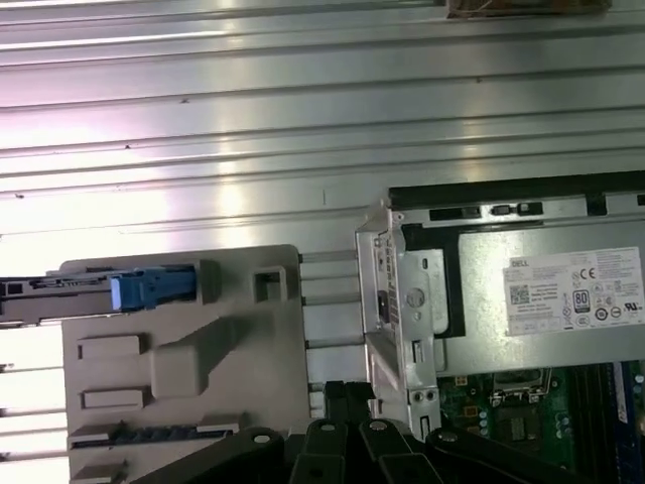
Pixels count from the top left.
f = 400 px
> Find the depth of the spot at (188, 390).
8.7in
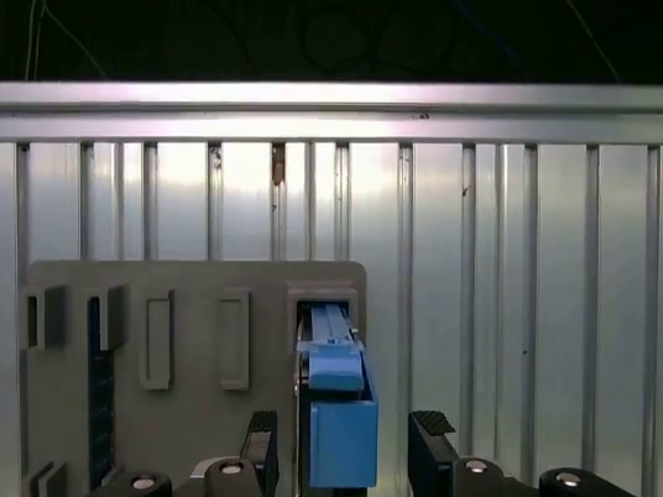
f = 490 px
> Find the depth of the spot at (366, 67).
42.7in
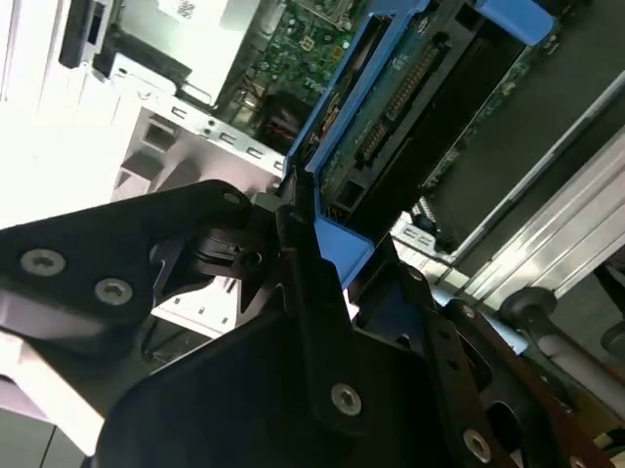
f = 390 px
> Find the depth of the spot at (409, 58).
4.7in
